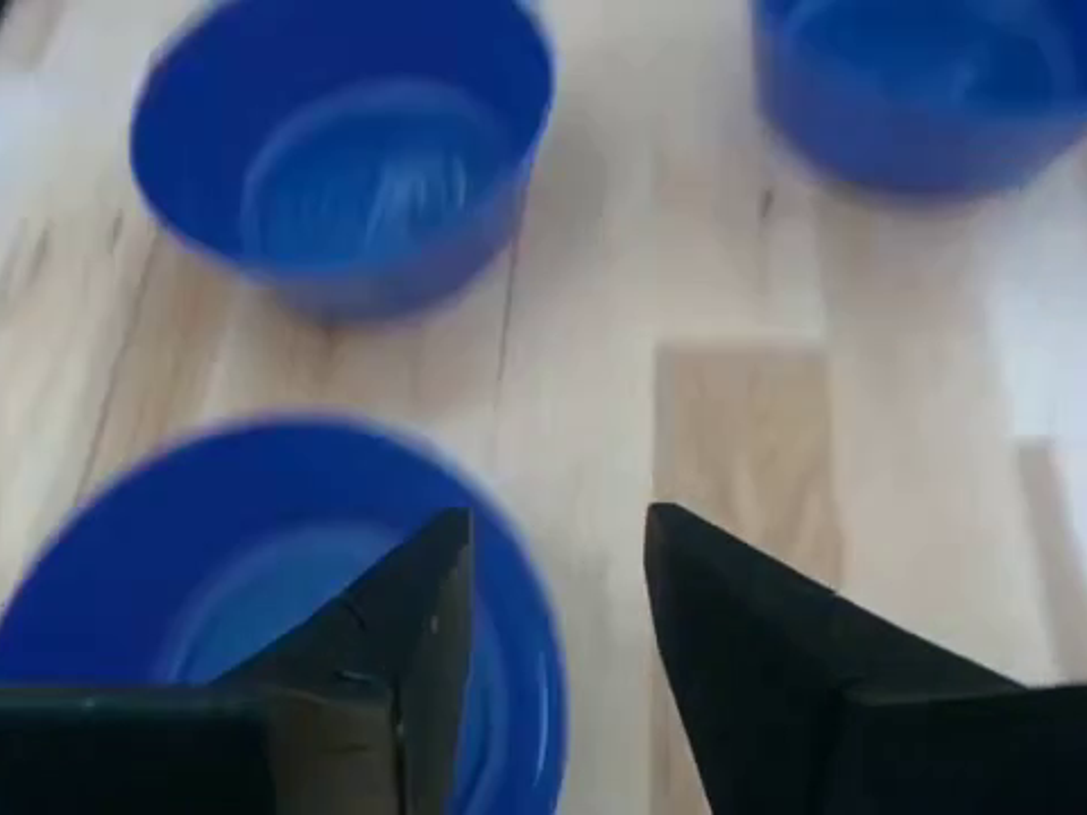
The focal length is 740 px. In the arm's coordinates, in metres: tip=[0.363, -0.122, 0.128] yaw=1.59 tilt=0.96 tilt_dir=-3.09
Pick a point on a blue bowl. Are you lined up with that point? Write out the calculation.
Blue bowl: pixel (234, 533)
Going straight down, the gripper lands at: (562, 693)
Gap right in the image ~ -0.084 m
Gap up in the image ~ 0.039 m
Image right, in the arm's axes = (cos(yaw), sin(yaw)) = (cos(1.59), sin(1.59)) = (-0.019, 1.000)
Image up, in the arm's axes = (-sin(yaw), cos(yaw)) = (-1.000, -0.019)
Move = gap right * image right + gap up * image up = -0.084 * (-0.019, 1.000) + 0.039 * (-1.000, -0.019) = (-0.037, -0.085) m
New position = tip + move = (0.363, -0.122) + (-0.037, -0.085) = (0.326, -0.207) m
Distance to move = sqrt((-0.037)**2 + (-0.085)**2) = 0.093 m
Lined up (within 0.02 m)? 0.093 >= 0.02, so no
